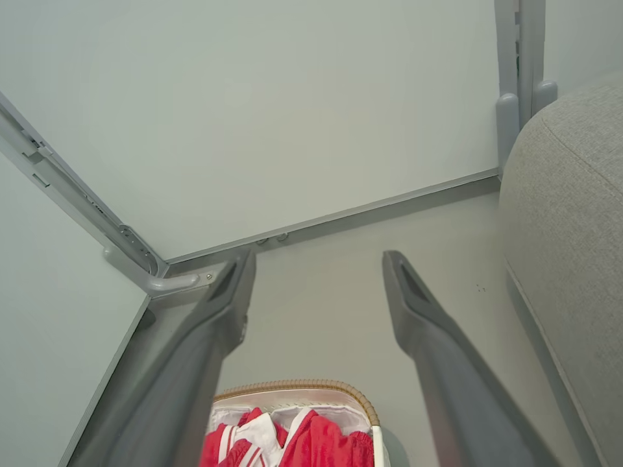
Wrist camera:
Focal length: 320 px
From the camera's point of view, is the spot at (589, 122) more than 0.5 m away?
No
Out of the spot at (27, 34) and the spot at (48, 171), which is closer in?
The spot at (27, 34)
Camera distance of the spot at (292, 31)?
Around 0.550 m
From where the camera is, is the spot at (164, 396) the more distant one compared to the spot at (337, 283)?
No
What's the depth to the spot at (237, 192)?
Around 0.782 m
Distance from the spot at (27, 34) to the spot at (237, 192)?
Around 0.498 m
